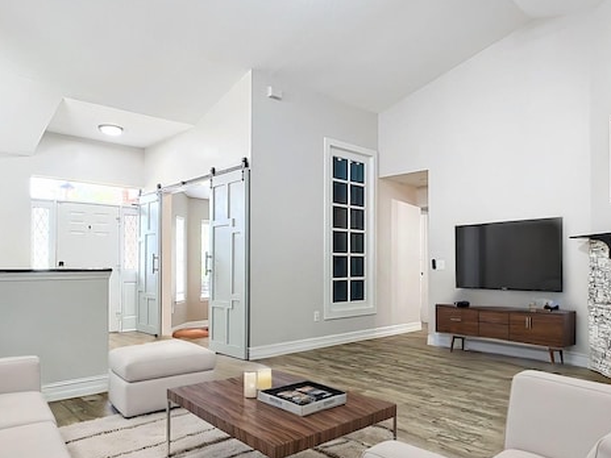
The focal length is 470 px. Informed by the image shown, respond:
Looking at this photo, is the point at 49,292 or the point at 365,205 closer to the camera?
the point at 49,292

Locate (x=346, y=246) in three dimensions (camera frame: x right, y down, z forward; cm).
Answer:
(55, 24, 613)

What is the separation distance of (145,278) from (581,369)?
5788 mm

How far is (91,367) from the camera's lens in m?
3.74

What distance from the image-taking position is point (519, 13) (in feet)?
16.7

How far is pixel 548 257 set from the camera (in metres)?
4.86

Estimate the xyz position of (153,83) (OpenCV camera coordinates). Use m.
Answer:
(-1.62, -1.54, 5.16)

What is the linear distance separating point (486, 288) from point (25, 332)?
4614 millimetres

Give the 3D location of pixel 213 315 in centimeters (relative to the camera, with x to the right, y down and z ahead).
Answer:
(-109, 104, 556)

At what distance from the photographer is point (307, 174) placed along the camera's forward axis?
568 centimetres

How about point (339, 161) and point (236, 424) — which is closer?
point (236, 424)

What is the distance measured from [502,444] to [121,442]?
218cm

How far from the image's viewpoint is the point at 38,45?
4.25m

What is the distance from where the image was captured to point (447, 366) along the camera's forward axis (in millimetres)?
4637

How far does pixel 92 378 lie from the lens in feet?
12.2

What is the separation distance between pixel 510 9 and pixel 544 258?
2.62 metres

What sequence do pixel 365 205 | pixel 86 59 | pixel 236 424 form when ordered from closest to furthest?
1. pixel 236 424
2. pixel 86 59
3. pixel 365 205

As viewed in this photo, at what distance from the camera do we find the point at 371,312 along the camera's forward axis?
20.8 feet

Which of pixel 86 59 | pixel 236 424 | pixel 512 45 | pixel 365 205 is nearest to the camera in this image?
pixel 236 424

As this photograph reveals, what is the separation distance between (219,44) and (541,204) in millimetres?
3721

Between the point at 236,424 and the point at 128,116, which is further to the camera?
the point at 128,116

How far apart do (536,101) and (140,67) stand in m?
4.17

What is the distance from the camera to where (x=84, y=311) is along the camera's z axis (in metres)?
3.76
